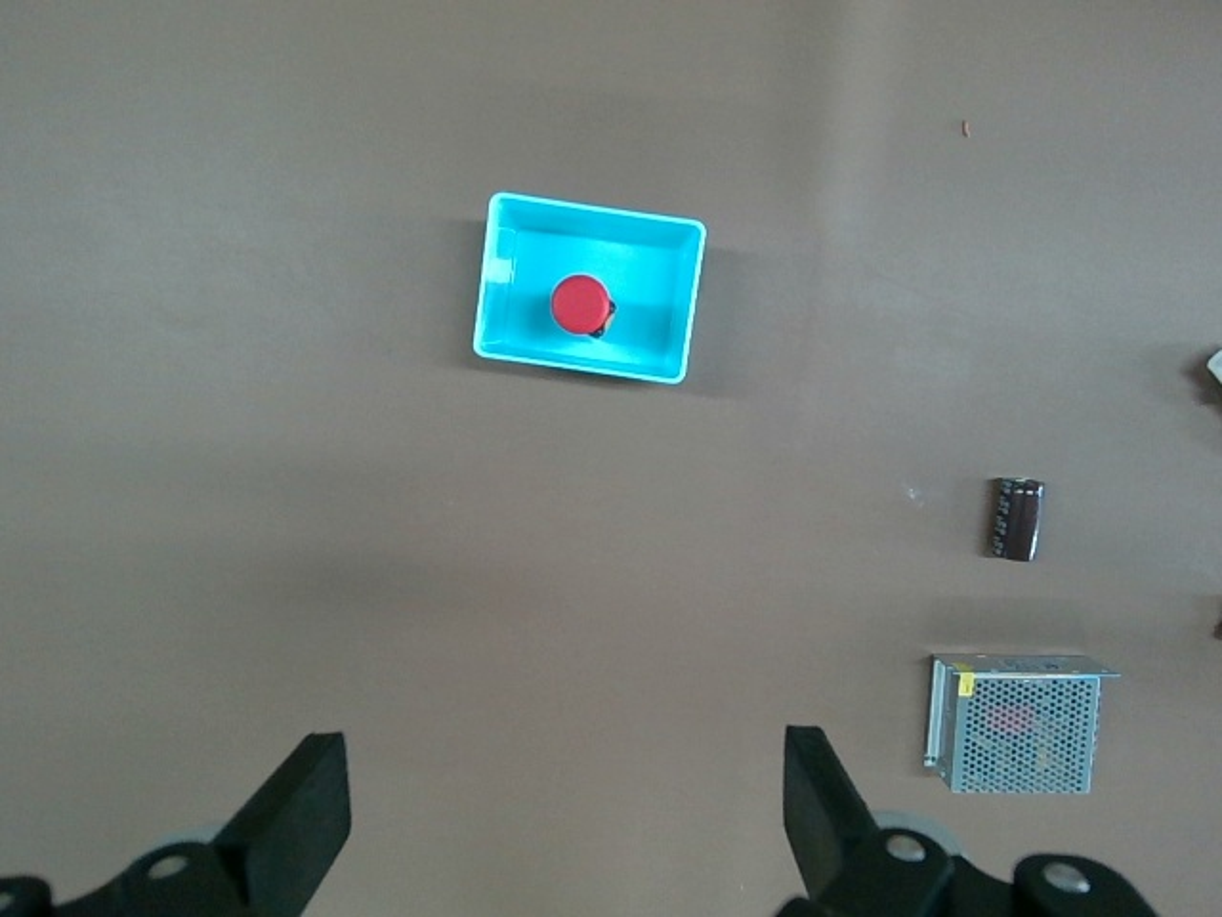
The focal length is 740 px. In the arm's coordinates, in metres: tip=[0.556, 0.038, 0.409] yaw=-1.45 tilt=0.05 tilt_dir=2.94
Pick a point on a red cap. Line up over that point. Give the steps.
Red cap: pixel (579, 297)
Spot straight below the gripper: (612, 474)
Offset right in the picture ≈ -0.019 m
Offset up in the picture ≈ 0.129 m
Picture right, in the arm's axes = (cos(yaw), sin(yaw)) = (cos(-1.45), sin(-1.45)) = (0.121, -0.993)
Picture up, in the arm's axes = (-sin(yaw), cos(yaw)) = (0.993, 0.121)
Move = offset right * picture right + offset up * picture up = -0.019 * (0.121, -0.993) + 0.129 * (0.993, 0.121) = (0.126, 0.034) m
Goal = tip + move = (0.556, 0.038) + (0.126, 0.034) = (0.682, 0.072) m
Length of the move = sqrt(0.126^2 + 0.034^2) = 0.131 m
Lined up already (within 0.02 m)? 0.131 >= 0.02, so no
